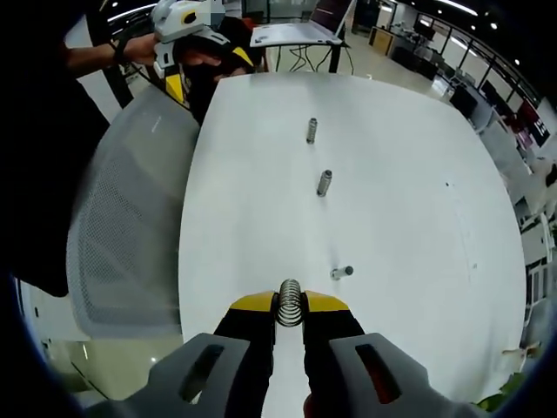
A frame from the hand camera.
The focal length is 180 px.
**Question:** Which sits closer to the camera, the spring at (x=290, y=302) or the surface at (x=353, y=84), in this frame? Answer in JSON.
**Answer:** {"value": "spring at (x=290, y=302)"}

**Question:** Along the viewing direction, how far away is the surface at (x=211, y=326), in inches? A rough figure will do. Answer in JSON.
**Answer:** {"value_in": 8}

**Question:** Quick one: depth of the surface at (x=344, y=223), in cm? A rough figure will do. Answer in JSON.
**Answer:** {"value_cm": 28}

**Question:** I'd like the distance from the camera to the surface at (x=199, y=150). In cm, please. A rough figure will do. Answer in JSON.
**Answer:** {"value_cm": 34}

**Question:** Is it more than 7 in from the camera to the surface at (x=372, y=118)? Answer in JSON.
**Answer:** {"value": true}

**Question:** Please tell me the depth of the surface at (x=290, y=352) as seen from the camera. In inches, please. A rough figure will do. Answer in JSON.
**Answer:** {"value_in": 8}

